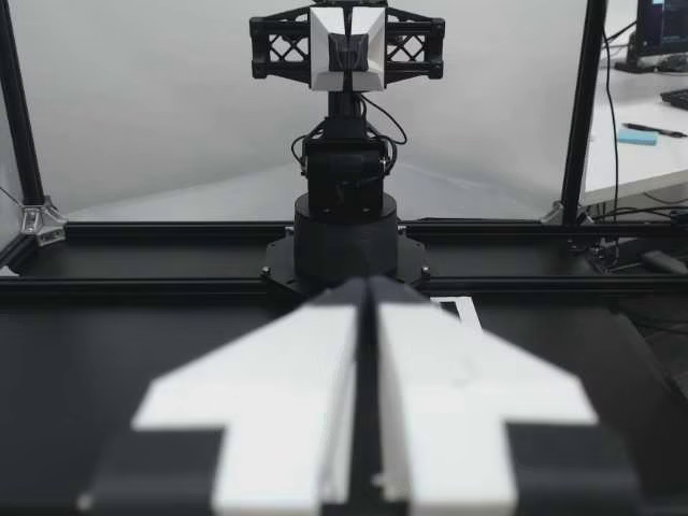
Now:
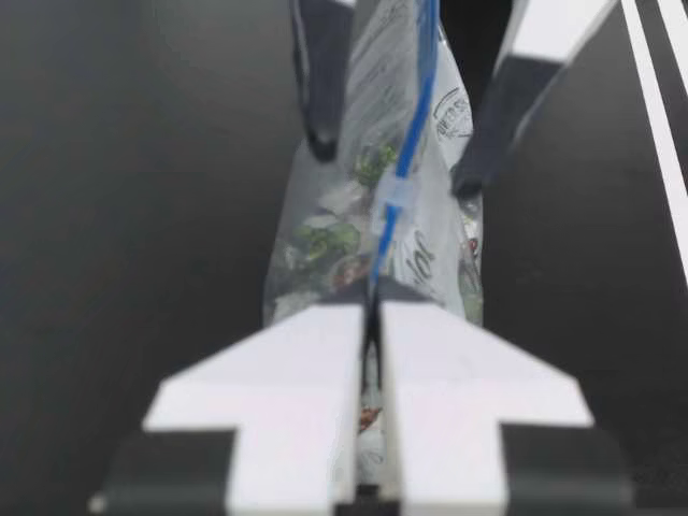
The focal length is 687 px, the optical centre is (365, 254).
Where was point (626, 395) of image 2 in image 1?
out of view
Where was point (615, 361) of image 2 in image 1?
out of view
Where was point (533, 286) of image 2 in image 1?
out of view
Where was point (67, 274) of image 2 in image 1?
out of view
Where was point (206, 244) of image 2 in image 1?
out of view
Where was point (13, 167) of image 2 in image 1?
out of view
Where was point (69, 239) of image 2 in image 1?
out of view
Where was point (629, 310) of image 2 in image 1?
out of view
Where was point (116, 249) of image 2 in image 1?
out of view
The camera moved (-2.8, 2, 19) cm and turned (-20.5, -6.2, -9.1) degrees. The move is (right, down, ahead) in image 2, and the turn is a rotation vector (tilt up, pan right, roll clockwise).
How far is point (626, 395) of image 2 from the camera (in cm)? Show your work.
Same point in image 1: out of view, so can't triangulate
Depth by eye ≈ 26.9 cm
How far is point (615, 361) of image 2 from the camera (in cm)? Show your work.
Same point in image 1: out of view, so can't triangulate
Depth by eye ≈ 27.7 cm
